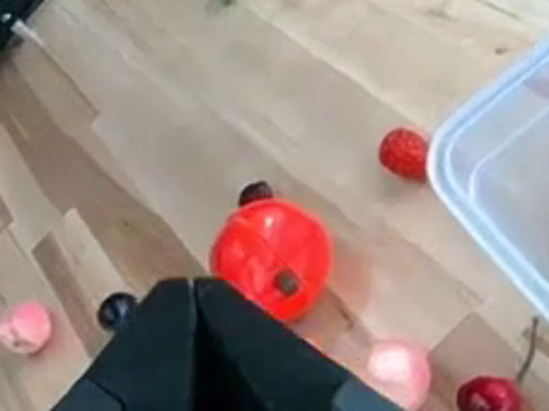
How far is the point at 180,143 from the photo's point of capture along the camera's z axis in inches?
20.12

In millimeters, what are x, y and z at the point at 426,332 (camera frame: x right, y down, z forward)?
(66, 57, 377)

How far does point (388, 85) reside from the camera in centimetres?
44.9

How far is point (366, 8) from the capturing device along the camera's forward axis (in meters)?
0.482

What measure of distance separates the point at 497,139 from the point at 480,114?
20 mm

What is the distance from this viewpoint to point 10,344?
0.487 m

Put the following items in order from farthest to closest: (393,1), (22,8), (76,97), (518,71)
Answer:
1. (22,8)
2. (76,97)
3. (393,1)
4. (518,71)

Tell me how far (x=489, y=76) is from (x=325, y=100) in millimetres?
90

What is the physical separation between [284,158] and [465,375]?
161 mm

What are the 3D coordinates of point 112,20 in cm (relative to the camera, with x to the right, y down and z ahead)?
(-13.0, -14.8, 61.1)

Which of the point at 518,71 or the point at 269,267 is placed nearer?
the point at 518,71

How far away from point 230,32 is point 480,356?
27.4 cm

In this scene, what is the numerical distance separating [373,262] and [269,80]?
0.148 m

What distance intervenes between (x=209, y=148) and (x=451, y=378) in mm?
207

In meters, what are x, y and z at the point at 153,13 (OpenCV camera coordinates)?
(-0.092, -0.146, 0.586)

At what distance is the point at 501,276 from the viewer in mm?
373

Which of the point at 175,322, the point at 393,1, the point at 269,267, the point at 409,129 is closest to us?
the point at 175,322

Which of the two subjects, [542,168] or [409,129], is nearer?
[542,168]

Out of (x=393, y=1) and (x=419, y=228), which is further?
(x=393, y=1)

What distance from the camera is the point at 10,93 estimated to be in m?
0.640

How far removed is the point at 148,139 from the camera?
1.730 ft

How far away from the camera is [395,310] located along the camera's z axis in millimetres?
389

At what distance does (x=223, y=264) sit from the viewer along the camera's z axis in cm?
38.9
